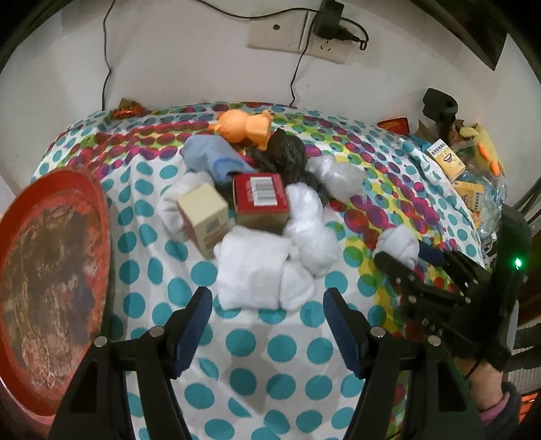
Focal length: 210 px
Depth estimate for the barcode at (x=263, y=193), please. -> 6.8 in
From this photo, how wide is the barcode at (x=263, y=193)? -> 0.8 in
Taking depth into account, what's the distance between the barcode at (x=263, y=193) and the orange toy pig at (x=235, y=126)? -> 4.9 in
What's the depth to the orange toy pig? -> 9.2 in
